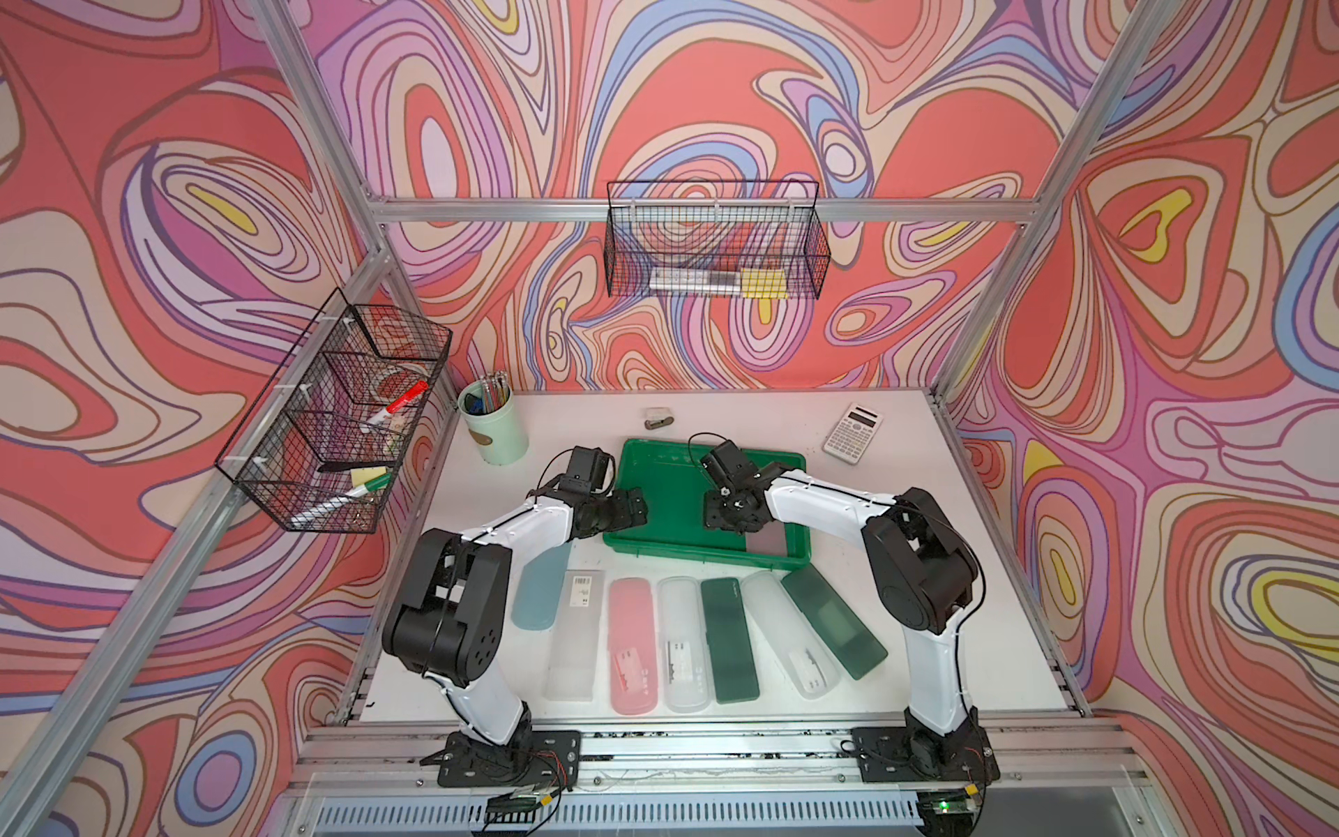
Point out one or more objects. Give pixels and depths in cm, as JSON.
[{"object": "white scientific calculator", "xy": [855, 429], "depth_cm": 114.1}, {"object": "pink pencil case", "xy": [633, 601], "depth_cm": 90.6}, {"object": "base rail with electronics", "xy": [635, 779], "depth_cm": 73.5}, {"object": "clear frosted pencil case", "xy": [572, 670], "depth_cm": 83.5}, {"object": "white translucent pencil case", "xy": [685, 679], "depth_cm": 81.1}, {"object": "green pen cup", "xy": [489, 411], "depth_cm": 100.4}]
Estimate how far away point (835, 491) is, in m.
0.631
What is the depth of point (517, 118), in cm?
82.6
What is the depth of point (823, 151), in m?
0.868
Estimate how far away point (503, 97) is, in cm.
80.3
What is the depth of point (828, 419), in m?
1.172
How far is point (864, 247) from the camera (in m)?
1.001
